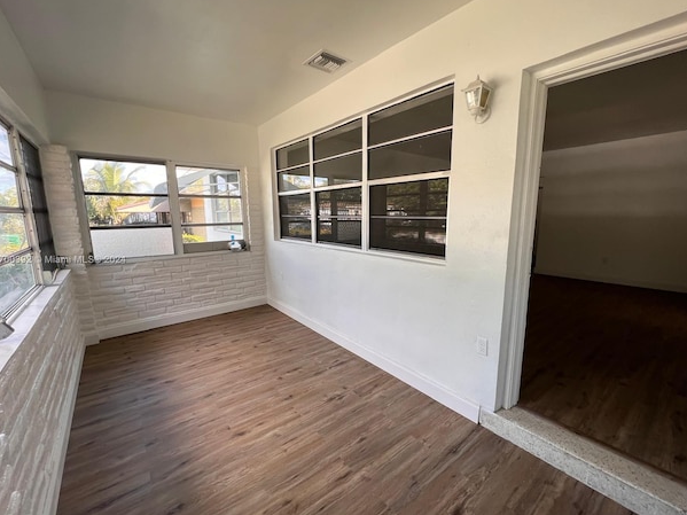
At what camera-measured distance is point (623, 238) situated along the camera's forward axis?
5399 millimetres

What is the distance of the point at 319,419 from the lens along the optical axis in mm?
2124

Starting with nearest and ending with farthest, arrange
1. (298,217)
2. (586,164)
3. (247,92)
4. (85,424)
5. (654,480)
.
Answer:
(654,480), (85,424), (247,92), (298,217), (586,164)

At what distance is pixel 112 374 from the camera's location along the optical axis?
2777mm

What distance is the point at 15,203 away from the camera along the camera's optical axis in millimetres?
2207

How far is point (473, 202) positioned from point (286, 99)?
2.47 metres

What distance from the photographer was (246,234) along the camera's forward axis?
4533 millimetres

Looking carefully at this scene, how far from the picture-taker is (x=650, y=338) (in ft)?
10.3

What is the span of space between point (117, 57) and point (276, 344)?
2.92m

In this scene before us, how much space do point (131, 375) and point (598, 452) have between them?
3.52 m

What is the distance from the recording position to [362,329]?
2.99m

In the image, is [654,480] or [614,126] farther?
[614,126]

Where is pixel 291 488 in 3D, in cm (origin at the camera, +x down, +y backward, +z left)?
(123, -160, 28)

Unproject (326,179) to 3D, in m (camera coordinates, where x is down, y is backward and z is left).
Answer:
(-0.85, -3.30, 0.19)

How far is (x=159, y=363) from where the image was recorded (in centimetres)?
298

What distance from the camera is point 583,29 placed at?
4.74 feet

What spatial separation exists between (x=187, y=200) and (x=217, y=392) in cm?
265

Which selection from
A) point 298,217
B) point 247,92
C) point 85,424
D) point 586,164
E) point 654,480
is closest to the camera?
point 654,480

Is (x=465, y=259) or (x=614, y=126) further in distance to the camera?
(x=614, y=126)

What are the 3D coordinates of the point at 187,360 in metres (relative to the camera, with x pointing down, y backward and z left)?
(1.03, -3.01, 1.56)

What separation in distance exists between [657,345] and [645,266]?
3.18m

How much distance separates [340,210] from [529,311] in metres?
3.05

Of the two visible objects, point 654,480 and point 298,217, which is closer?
point 654,480
